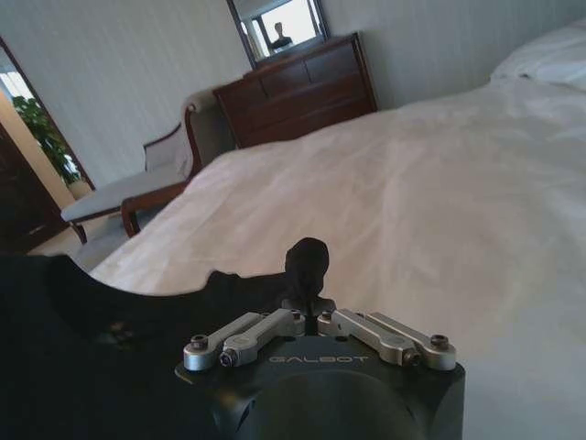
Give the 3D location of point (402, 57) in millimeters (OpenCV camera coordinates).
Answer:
(891, -1303, 2792)

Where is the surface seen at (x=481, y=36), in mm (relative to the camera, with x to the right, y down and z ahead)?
(1418, -1381, 2615)

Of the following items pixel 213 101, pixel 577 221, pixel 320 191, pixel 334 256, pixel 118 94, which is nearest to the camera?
pixel 577 221

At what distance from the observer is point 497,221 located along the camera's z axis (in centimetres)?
41.0

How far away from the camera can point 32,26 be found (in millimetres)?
3341

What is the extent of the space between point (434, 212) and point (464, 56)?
9.175 ft

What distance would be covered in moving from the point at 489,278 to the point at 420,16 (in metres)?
2.905

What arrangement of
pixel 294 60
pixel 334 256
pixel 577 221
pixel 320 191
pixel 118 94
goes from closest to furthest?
pixel 577 221, pixel 334 256, pixel 320 191, pixel 294 60, pixel 118 94

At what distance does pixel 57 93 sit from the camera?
3.625 meters

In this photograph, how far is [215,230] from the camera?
0.711 m

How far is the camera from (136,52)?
3.246 meters

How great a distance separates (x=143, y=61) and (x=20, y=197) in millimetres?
2313

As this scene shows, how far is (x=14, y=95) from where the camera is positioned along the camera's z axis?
4223 millimetres

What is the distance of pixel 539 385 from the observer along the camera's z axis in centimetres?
24.8

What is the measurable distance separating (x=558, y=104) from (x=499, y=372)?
24.50 inches

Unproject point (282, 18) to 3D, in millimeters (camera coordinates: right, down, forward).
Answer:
(-51, -1628, 2830)

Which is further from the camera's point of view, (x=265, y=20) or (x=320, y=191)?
(x=265, y=20)

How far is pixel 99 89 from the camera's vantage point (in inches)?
137.72

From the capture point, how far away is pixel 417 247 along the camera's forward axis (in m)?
0.423

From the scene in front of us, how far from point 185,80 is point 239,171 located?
2.632m

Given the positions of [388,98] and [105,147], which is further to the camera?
[105,147]

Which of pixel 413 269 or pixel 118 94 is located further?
pixel 118 94

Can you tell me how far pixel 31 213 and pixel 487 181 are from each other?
4984 mm
